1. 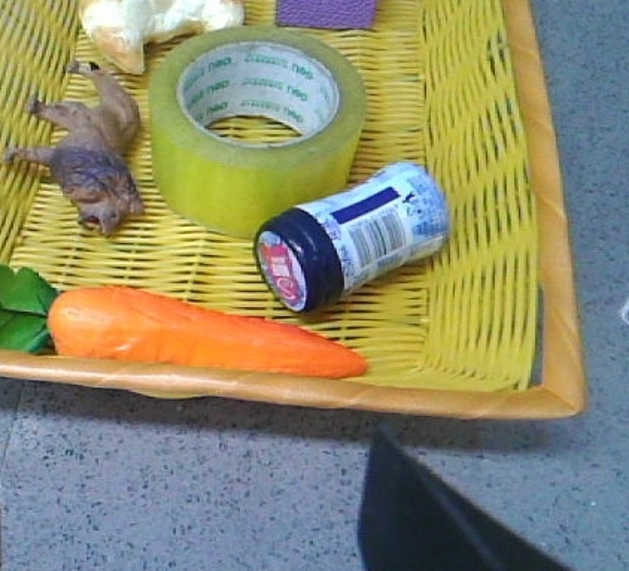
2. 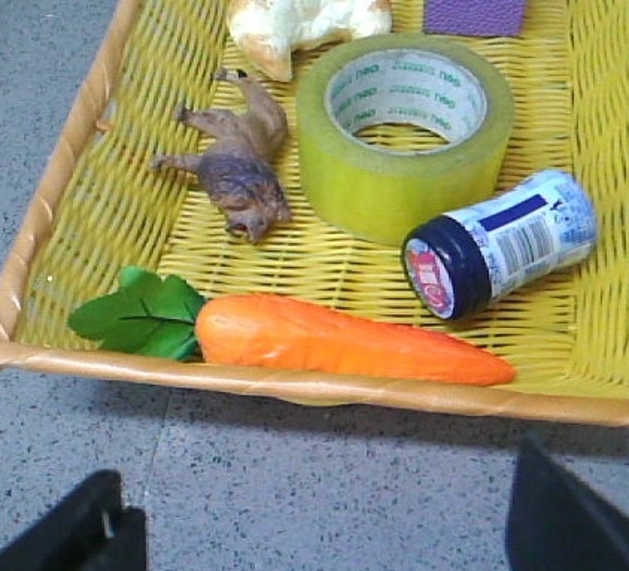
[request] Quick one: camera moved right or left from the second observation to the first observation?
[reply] Right
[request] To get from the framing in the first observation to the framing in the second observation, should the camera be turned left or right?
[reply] Left
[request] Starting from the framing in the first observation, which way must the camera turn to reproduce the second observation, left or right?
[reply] Left
